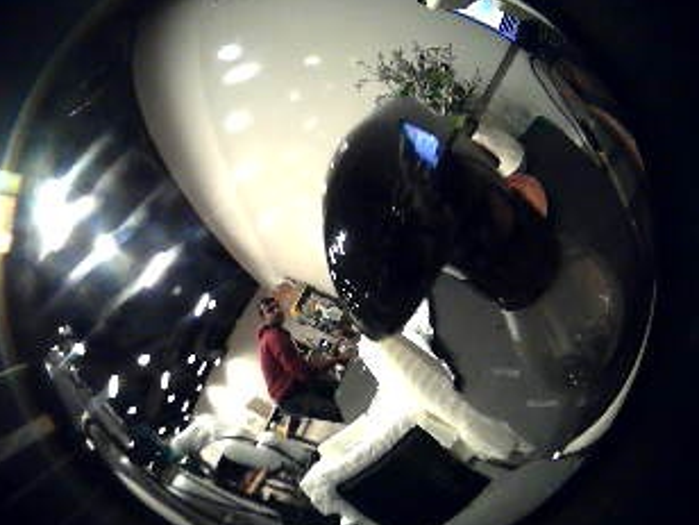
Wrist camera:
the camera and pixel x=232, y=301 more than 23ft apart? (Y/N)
N

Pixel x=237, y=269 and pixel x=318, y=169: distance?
14.9ft

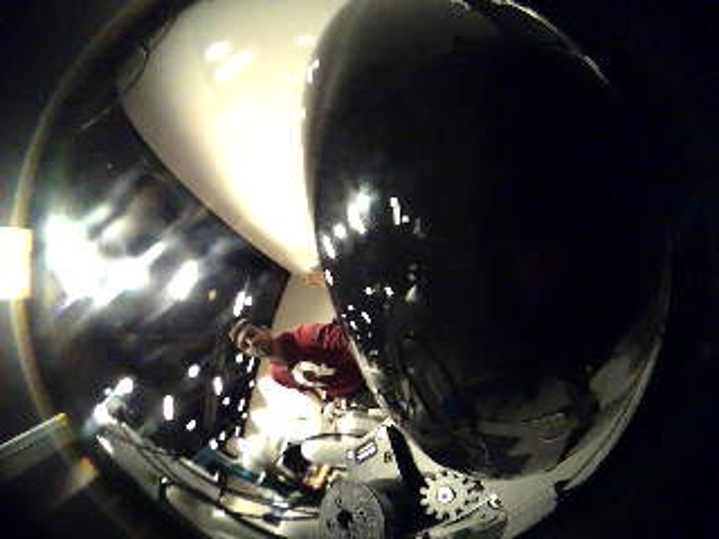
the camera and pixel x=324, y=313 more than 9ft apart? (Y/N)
Y

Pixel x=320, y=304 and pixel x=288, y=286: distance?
4.1ft

